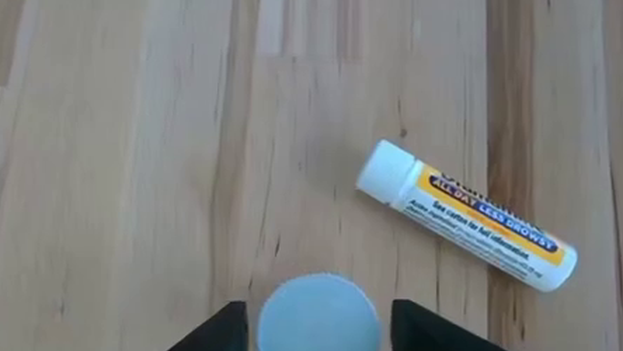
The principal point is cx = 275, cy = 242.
> Express the location of the narrow yellow-labelled tube relative to the camera as a 3D vector in inches, with the axes being x right, y down, z forward.
(1.5, -0.7, 5.7)
